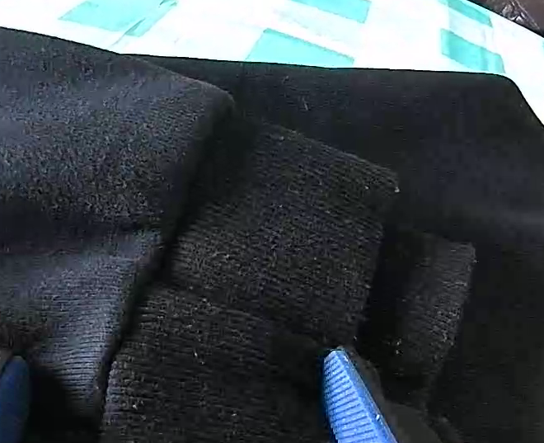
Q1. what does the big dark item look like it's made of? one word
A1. Fabric

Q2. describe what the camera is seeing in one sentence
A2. A close-up of folded black clothing or fabric on a white and teal checked surface, with blue gripper fingertips at the bottom.

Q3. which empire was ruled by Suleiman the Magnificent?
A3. The Ottoman Empire

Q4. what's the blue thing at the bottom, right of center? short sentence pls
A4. It's a ridged blue fingertip of the gripper.

Q5. Looking at this photo, is the point @ (8, 185) farther from the camera than the spot at (358, 431)? (Y/N)
A5. Y

Q6. How much distance separates the camera from the spot at (124, 193)?
A6. 127 mm

Q7. depth from camera for the spot at (206, 232)
A7. 128 mm

Q8. What distance is the spot at (390, 113) from the camera at?
A8. 221 mm

